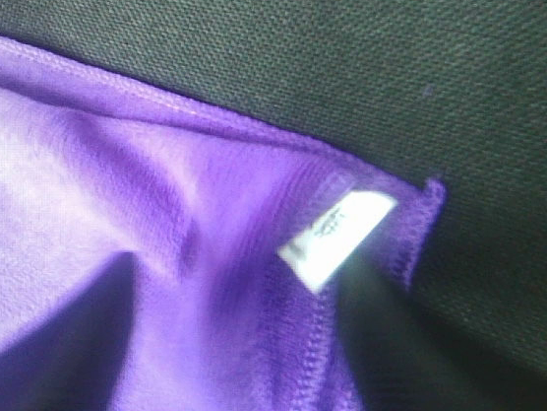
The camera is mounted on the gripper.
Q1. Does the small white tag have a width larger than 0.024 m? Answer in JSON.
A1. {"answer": false}

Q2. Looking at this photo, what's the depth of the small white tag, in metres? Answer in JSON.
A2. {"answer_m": 0.123}

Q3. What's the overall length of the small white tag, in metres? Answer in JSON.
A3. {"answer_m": 0.028}

